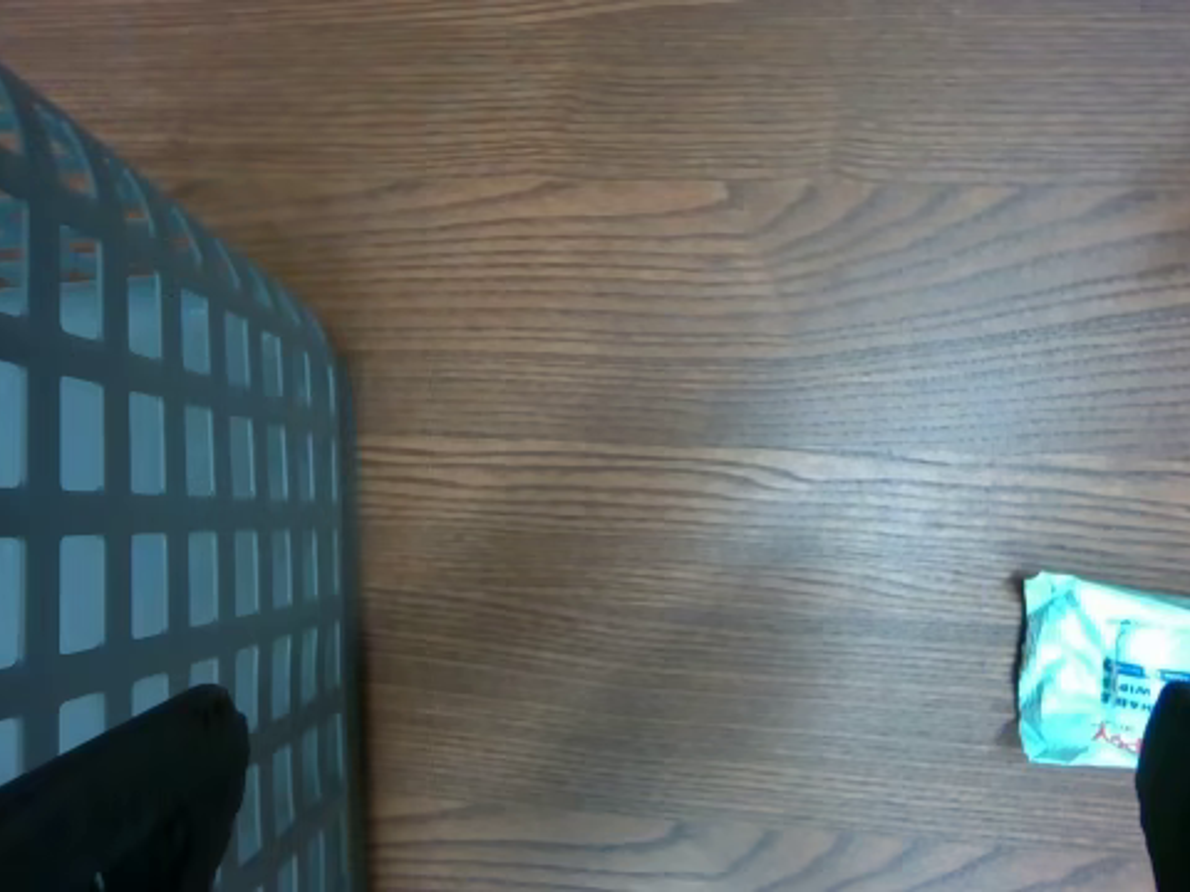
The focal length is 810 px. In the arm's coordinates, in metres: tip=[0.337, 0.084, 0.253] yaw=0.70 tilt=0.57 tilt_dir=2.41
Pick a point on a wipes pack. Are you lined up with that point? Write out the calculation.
Wipes pack: pixel (1119, 640)
Going straight down, the gripper lands at: (718, 592)
Offset right in the image ~ 0.158 m
Offset up in the image ~ -0.016 m
Image right, in the arm's axes = (cos(yaw), sin(yaw)) = (cos(0.70), sin(0.70)) = (0.765, 0.644)
Image up, in the arm's axes = (-sin(yaw), cos(yaw)) = (-0.644, 0.765)
Move = offset right * image right + offset up * image up = 0.158 * (0.765, 0.644) + (-0.016) * (-0.644, 0.765) = (0.131, 0.090) m
Goal = tip + move = (0.337, 0.084) + (0.131, 0.090) = (0.468, 0.174) m
Length of the move = sqrt(0.131**2 + 0.090**2) = 0.159 m
Lined up (within 0.02 m)? 0.159 >= 0.02, so no
